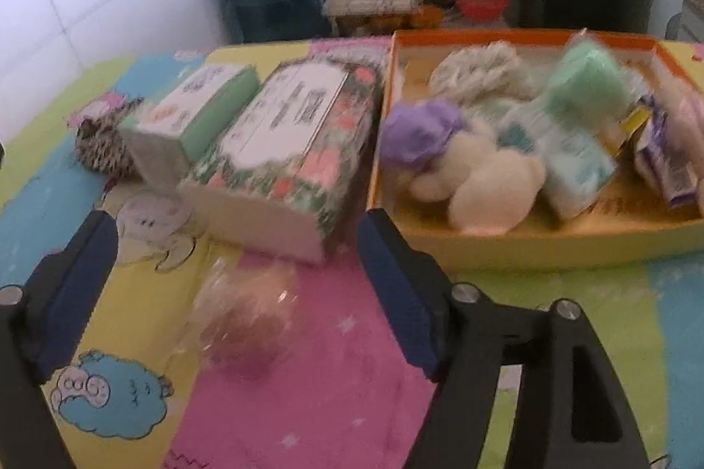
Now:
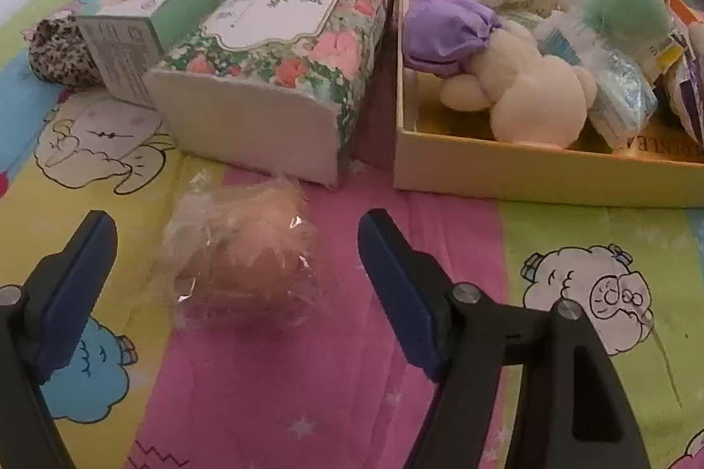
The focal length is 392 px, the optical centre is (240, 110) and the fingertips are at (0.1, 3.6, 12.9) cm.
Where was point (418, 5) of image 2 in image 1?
[395, 112]
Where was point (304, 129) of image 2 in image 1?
[293, 229]
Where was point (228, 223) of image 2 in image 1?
[237, 297]
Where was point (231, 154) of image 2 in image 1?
[245, 241]
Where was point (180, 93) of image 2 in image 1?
[203, 200]
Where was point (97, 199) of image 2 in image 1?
[141, 274]
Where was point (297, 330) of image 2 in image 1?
[287, 372]
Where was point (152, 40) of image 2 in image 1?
[181, 154]
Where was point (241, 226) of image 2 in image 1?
[246, 299]
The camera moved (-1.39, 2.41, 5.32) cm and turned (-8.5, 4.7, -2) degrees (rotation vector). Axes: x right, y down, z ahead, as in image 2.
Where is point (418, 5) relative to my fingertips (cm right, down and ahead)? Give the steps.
In image 1: (395, 112)
Lens distortion: too large to triangulate
Estimated depth ≈ 17.5 cm
Right of the camera ≈ 8.9 cm
Down from the camera ≈ -5.2 cm
From the fingertips = (right, down, depth) - fingertips = (8.9, -5.2, 17.5) - (0.1, 3.6, 12.9) = (8.8, -8.8, 4.6) cm
Would the fingertips close on that exact spot? no
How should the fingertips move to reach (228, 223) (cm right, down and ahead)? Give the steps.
In image 1: (237, 297)
Lens distortion: noticeable, but triangulation still works here
Without the rotation = (237, 297) rotated by (8.5, -4.7, 2) degrees = (201, 230)
Shift in x = 201 - 228 = -27 px
Pixels from centre = 201 - 240 = -39 px
Depth = (focal length · move right - pixels from centre · move ahead) / shift = (392 · (-1.39) - (-39) · 5.32) / (-27) = (-544.88 - (-207.48)) / (-27) = -337.4 / (-27) = 12.5 cm
Right of the camera = (x - centre x) · depth / focal length = (228 - 240) · 12.5 / 392 = -0.4 cm
Down from the camera = (y - centre y) · depth / focal length = (223 - 110) · 12.5 / 392 = 3.6 cm
From the fingertips = (right, down, depth) - fingertips = (-0.4, 3.6, 12.5) - (0.1, 3.6, 12.9) = (-0.5, 0.0, -0.4) cm
Would the fingertips close on that exact spot? yes
